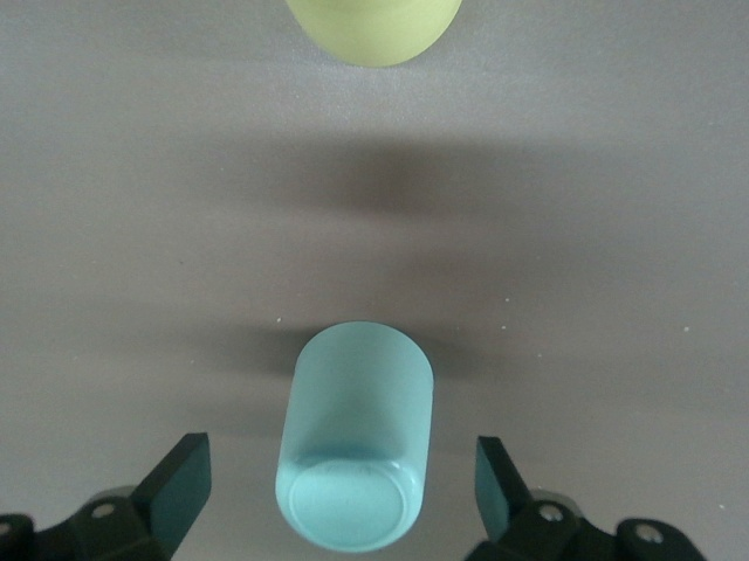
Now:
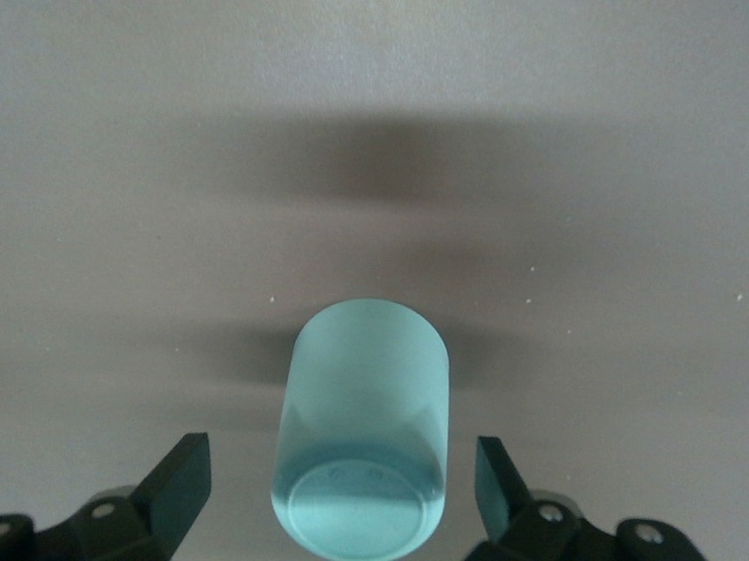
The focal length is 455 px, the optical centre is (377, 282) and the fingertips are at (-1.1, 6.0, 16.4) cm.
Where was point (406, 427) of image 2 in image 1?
[393, 433]
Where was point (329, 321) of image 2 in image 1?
[328, 342]
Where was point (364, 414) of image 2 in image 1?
[356, 422]
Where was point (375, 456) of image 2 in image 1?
[364, 457]
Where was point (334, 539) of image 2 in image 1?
[328, 528]
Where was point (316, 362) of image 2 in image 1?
[316, 378]
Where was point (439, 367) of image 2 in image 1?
[424, 383]
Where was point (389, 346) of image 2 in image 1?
[380, 365]
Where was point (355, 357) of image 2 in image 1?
[350, 373]
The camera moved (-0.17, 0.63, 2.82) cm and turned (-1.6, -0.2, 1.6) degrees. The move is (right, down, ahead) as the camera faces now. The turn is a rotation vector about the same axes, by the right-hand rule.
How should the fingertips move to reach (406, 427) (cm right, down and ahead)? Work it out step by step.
In image 1: (393, 433)
Lens distortion: small
Corrected for the turn = (393, 433) rotated by (1.6, 0.2, -1.6) degrees = (398, 419)
Shift in x = 398 − 406 = -8 px, too small to triangulate
Depth ≈ 14.5 cm
Right of the camera = (x − centre x) × depth / focal length = (406 − 377) × 14.5 / 455 = 0.9 cm
Down from the camera = (y − centre y) × depth / focal length = (427 − 282) × 14.5 / 455 = 4.6 cm
From the fingertips = (right, down, depth) − fingertips = (0.9, 4.6, 14.5) − (-1.1, 6.0, 16.4) = (2.0, -1.4, -1.9) cm
Is that point where the fingertips would close? maybe
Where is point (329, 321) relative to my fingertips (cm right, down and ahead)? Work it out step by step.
In image 1: (328, 342)
Lens distortion: small
Corrected for the turn = (328, 342) rotated by (1.6, 0.2, -1.6) degrees = (331, 330)
Shift in y = 330 − 321 = 9 px, too small to triangulate
Depth ≈ 20.0 cm
Right of the camera = (x − centre x) × depth / focal length = (329 − 377) × 20.0 / 455 = -2.1 cm
Down from the camera = (y − centre y) × depth / focal length = (321 − 282) × 20.0 / 455 = 1.7 cm
From the fingertips = (right, down, depth) − fingertips = (-2.1, 1.7, 20.0) − (-1.1, 6.0, 16.4) = (-1.0, -4.3, 3.6) cm
Is that point where the fingertips would close? no
